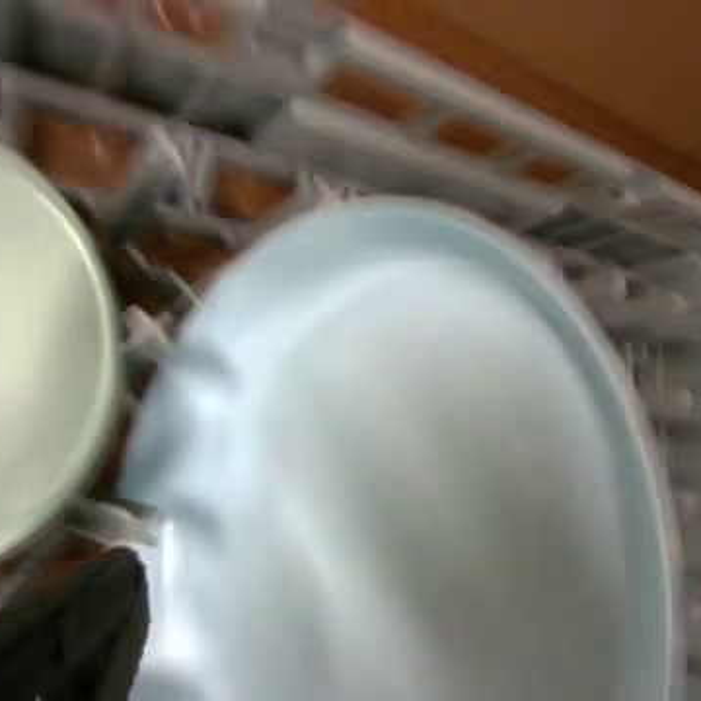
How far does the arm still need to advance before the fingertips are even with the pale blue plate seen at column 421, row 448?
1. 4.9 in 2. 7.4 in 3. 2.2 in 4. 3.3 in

4

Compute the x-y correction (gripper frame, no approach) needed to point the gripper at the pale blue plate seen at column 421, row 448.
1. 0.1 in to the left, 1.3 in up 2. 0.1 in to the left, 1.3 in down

2

